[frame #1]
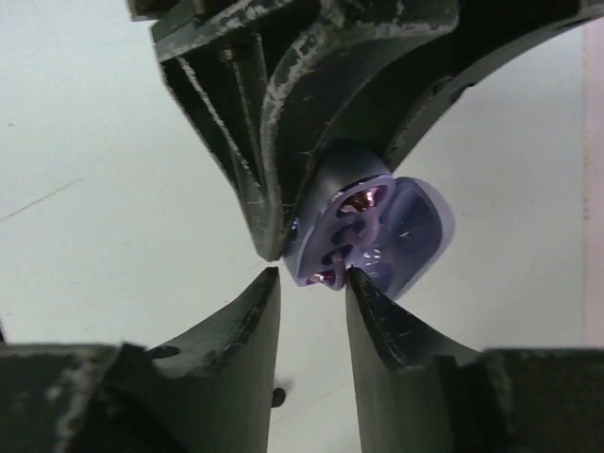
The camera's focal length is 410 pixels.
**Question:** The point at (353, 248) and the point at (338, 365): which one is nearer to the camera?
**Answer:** point at (353, 248)

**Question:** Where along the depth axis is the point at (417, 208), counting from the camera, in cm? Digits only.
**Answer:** 12.5

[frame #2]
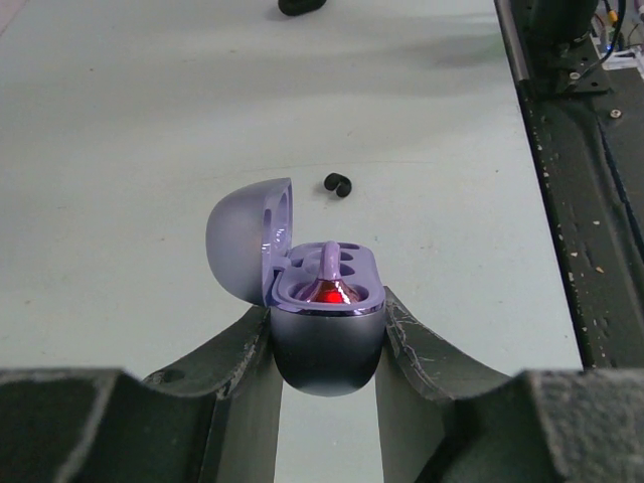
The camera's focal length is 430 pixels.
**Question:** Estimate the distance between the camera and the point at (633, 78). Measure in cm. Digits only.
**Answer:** 42.4

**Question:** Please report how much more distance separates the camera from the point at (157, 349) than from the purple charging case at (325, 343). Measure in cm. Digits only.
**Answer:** 25.1

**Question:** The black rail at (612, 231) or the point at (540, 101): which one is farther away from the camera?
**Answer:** point at (540, 101)

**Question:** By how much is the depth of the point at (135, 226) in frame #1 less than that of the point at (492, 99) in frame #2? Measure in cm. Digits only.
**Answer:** 12.5

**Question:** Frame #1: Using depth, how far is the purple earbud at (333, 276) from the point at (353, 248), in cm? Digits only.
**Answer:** 1.6

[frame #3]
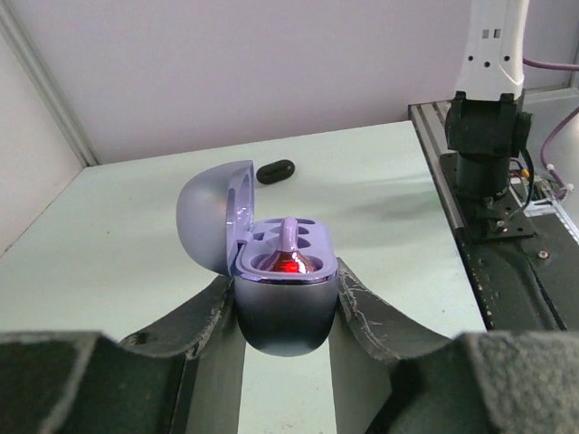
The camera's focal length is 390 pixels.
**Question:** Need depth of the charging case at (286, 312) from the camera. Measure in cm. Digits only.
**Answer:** 9.1

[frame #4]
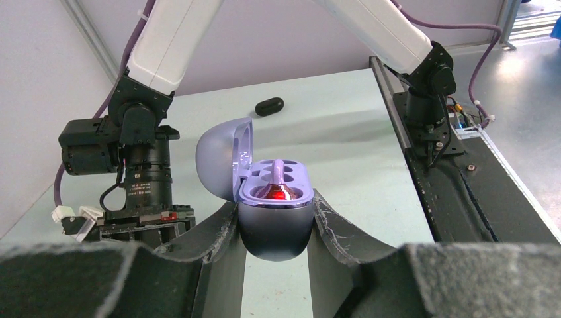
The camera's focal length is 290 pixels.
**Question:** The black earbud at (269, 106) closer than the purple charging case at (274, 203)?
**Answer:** no

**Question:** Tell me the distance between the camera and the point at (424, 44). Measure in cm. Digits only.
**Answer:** 38.2

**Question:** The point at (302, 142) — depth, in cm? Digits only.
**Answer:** 54.2

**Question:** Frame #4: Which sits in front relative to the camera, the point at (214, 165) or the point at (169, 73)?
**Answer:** point at (214, 165)

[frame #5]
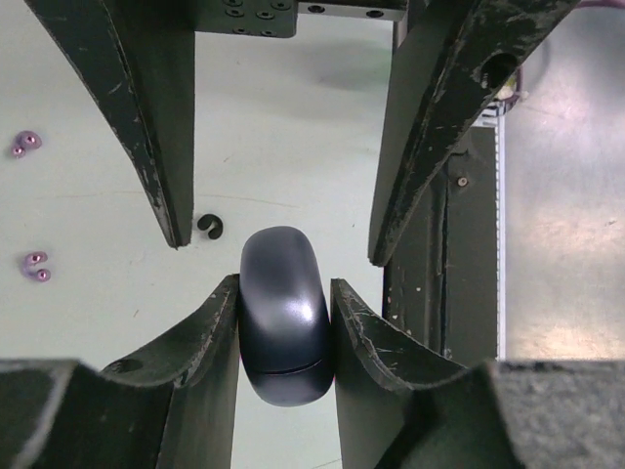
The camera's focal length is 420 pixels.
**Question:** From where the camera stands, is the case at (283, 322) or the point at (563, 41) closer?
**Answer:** case at (283, 322)

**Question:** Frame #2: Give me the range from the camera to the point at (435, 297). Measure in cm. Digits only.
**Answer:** 33.8

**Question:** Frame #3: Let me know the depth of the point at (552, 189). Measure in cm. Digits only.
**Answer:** 49.7

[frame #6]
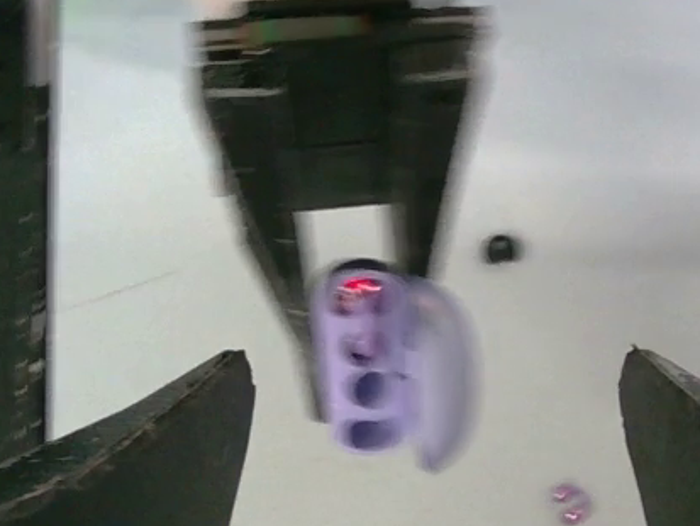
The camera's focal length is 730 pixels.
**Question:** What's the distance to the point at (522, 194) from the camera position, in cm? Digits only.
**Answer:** 54.7

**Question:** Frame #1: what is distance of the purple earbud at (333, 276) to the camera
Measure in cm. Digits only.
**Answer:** 15.3

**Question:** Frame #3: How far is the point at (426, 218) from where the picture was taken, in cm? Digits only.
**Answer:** 51.2

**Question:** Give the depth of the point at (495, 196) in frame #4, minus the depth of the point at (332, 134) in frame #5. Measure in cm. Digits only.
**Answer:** -9.0

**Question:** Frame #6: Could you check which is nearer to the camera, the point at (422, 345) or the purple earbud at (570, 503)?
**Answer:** point at (422, 345)

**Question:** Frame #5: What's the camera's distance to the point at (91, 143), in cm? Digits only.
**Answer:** 41.5

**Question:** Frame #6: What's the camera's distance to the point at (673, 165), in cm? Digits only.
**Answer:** 58.3

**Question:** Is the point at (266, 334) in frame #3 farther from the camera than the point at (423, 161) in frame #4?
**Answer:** no

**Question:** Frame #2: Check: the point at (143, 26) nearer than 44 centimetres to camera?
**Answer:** no

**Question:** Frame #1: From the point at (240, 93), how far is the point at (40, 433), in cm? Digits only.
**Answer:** 10.5

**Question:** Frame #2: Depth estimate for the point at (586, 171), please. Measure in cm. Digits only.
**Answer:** 37.7

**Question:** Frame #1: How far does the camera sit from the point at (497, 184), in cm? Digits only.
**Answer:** 49.9

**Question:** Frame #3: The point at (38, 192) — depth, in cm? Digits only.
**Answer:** 76.2

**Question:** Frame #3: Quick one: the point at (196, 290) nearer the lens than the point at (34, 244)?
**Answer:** yes

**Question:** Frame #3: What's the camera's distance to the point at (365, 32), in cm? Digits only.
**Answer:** 69.5

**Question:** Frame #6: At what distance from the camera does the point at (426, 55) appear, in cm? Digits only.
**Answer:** 19.2

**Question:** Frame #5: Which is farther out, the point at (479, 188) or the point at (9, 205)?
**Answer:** point at (479, 188)

